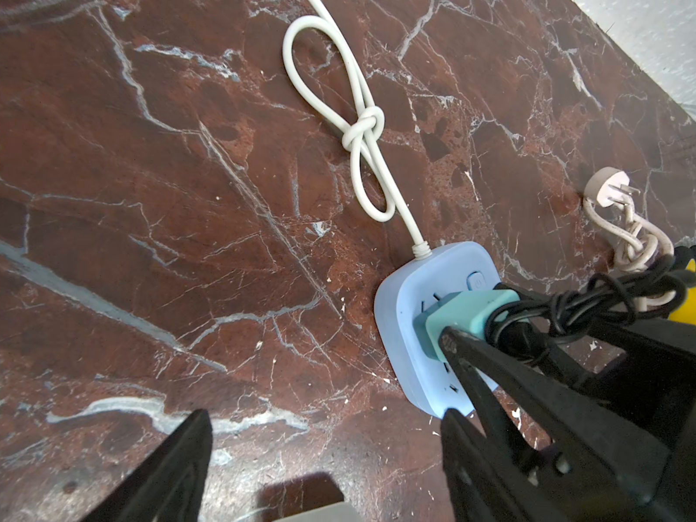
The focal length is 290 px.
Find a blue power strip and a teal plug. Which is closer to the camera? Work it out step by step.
Blue power strip: at (397, 308), depth ≈ 18.1 cm
Teal plug: at (460, 308), depth ≈ 16.0 cm
Depths: 16.0 < 18.1
Closer to the camera: teal plug
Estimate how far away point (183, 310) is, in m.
0.157
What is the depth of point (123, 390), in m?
0.143
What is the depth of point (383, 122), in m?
0.211
